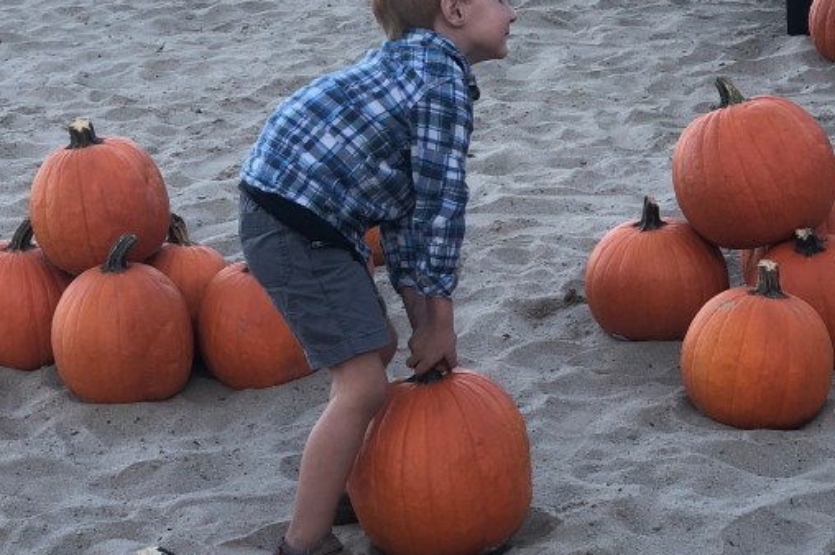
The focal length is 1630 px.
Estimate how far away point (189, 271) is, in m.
4.727
